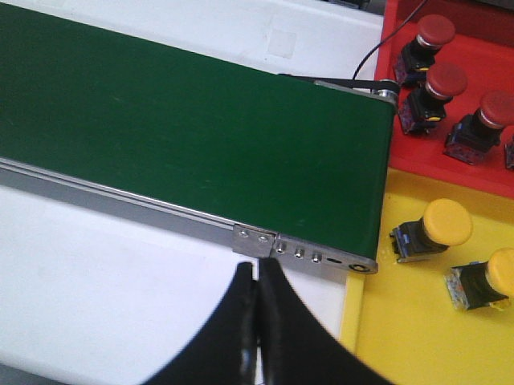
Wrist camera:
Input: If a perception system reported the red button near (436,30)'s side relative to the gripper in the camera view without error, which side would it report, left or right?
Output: right
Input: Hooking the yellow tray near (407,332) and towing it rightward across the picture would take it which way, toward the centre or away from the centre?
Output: away from the centre
